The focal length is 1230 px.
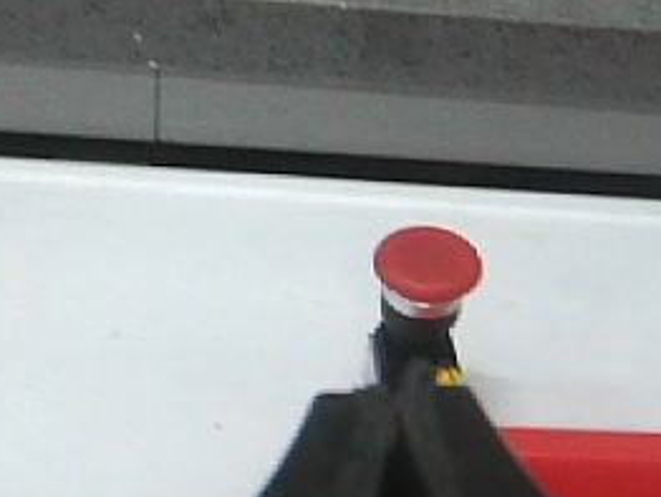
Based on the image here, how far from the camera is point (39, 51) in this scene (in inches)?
21.67

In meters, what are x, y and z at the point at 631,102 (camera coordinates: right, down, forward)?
(0.139, -0.068, 0.563)

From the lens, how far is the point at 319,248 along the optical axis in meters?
0.555

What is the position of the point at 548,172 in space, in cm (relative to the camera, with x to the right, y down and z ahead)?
(10.9, -3.8, 61.4)

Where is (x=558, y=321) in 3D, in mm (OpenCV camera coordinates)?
(98, 31, 529)

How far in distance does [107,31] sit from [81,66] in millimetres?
33

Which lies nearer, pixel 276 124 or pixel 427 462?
pixel 427 462

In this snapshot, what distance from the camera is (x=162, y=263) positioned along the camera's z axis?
54.0 centimetres

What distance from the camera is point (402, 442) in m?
0.110

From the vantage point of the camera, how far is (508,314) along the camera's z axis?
531 mm

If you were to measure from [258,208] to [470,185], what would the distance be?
0.372ft

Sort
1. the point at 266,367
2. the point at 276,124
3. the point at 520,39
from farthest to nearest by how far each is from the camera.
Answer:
1. the point at 276,124
2. the point at 520,39
3. the point at 266,367

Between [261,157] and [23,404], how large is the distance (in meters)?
0.190

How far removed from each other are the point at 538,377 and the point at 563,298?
53 millimetres

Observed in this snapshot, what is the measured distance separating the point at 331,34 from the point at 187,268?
120 mm

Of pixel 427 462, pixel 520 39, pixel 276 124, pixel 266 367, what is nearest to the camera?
pixel 427 462

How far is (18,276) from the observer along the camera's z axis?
1.724 feet

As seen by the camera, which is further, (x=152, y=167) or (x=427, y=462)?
(x=152, y=167)

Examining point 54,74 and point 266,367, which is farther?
point 54,74

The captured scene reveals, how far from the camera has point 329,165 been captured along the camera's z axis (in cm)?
61.5

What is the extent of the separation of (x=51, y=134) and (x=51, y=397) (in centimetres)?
16.5

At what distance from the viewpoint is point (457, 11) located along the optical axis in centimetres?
53.9

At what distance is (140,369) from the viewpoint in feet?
1.603
